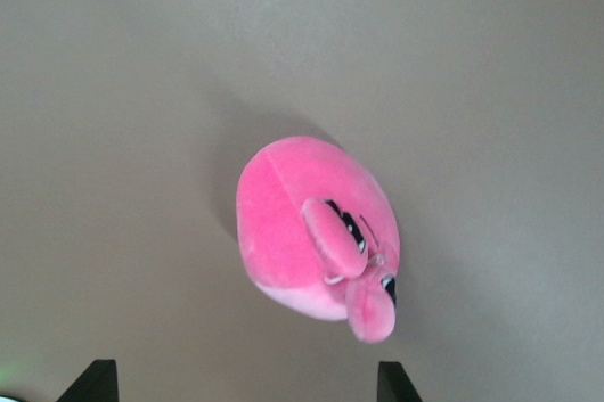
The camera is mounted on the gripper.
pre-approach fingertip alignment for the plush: right 1 inch and up 2 inches
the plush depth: 12 inches
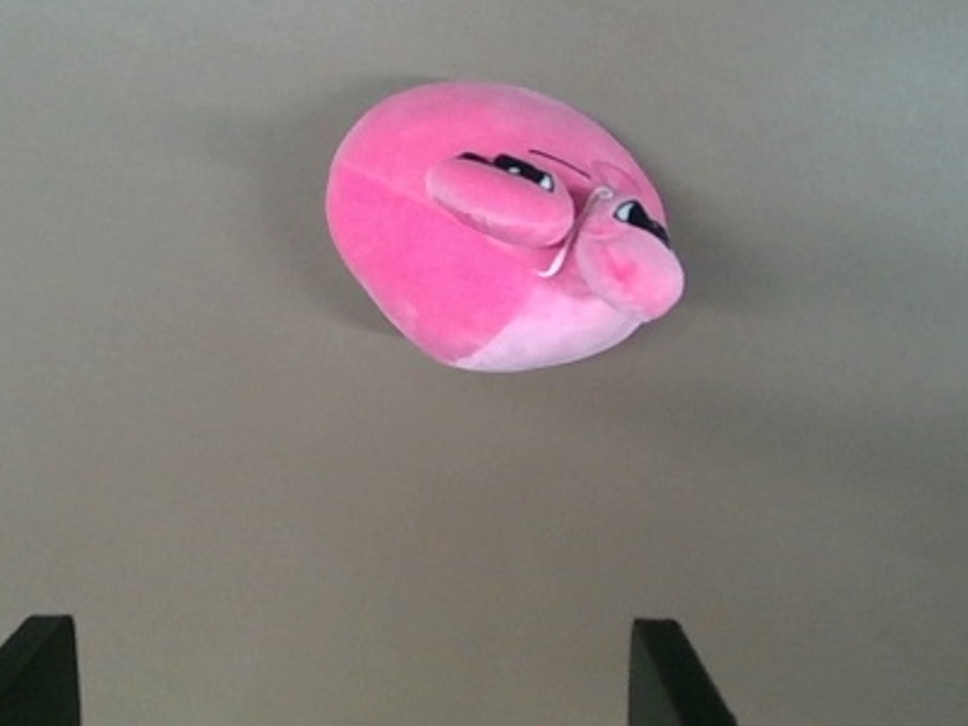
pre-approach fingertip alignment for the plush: right 2 inches and up 3 inches
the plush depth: 15 inches
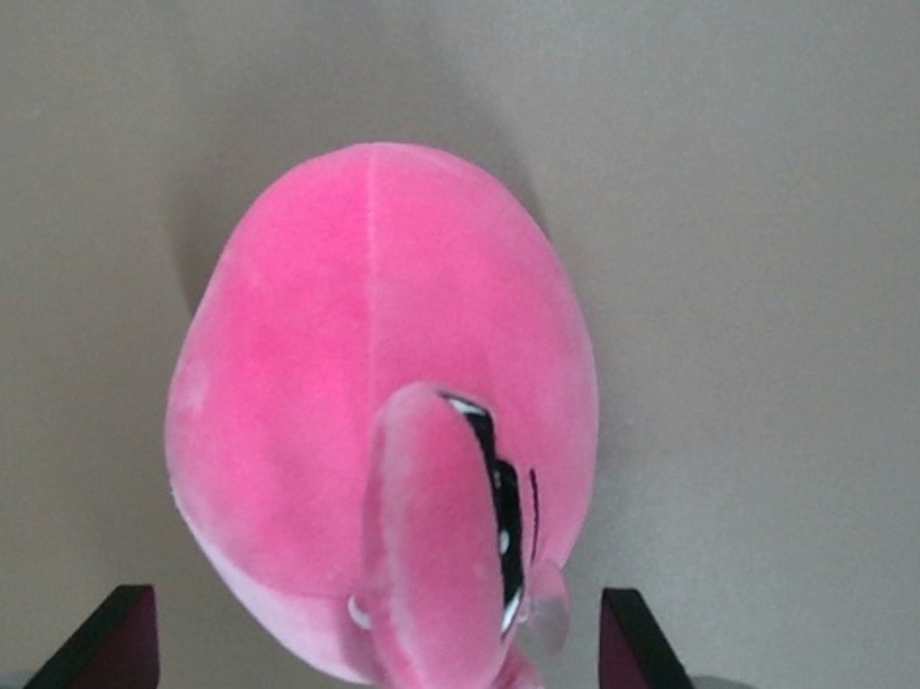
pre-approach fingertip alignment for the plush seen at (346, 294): left 0 inches and up 3 inches
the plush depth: 8 inches
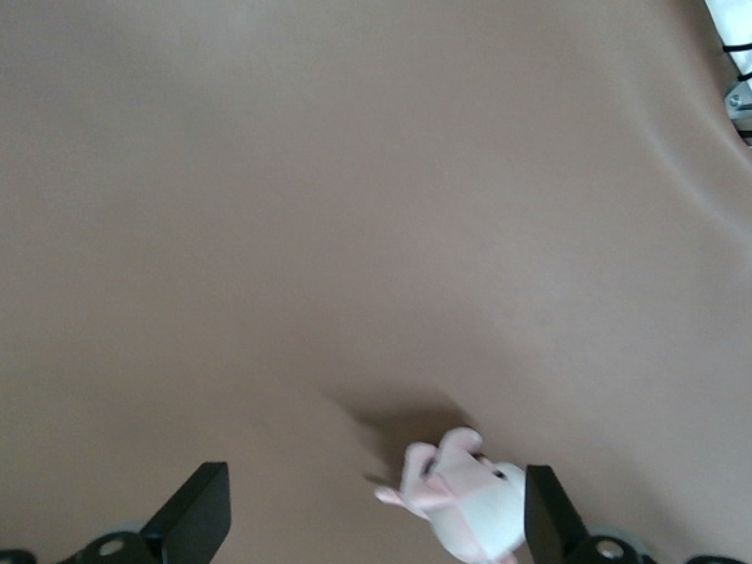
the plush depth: 20 inches
